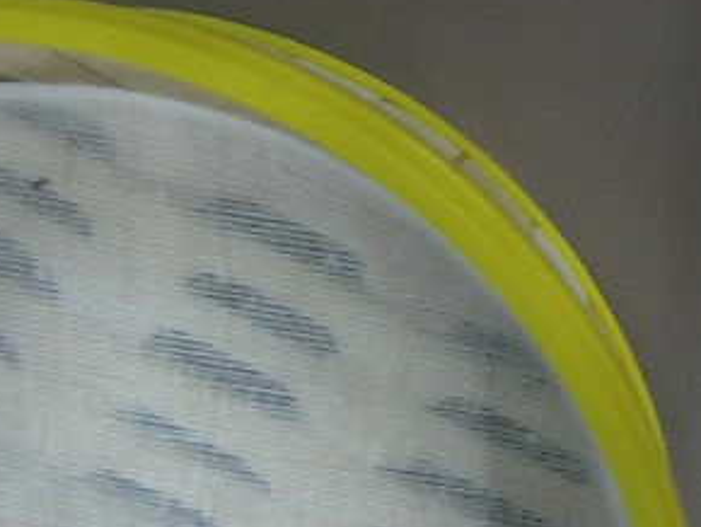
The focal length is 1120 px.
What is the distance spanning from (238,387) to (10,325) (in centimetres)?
4.2

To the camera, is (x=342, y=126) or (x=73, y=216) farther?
(x=73, y=216)

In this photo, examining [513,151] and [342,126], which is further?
[513,151]

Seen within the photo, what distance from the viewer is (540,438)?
196 millimetres

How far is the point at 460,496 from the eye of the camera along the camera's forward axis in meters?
0.20

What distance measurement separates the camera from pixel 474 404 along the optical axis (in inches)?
7.79

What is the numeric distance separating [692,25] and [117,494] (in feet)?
0.45

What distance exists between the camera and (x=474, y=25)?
213mm

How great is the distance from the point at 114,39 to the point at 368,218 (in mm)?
52

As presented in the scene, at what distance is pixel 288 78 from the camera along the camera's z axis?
6.49 inches

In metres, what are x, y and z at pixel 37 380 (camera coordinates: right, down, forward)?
(-0.056, 0.021, 0.209)

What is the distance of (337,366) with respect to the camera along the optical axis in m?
0.20

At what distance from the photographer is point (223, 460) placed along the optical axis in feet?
0.68

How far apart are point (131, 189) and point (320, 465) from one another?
0.06 metres

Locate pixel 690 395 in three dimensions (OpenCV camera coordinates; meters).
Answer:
(0.068, 0.026, 0.216)

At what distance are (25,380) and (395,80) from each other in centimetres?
8.8

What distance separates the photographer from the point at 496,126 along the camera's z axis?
215 mm

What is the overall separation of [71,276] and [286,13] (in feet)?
0.21

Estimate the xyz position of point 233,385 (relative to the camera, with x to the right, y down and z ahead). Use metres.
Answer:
(-0.021, 0.022, 0.204)

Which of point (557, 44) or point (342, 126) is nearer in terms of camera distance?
point (342, 126)

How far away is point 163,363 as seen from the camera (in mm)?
205
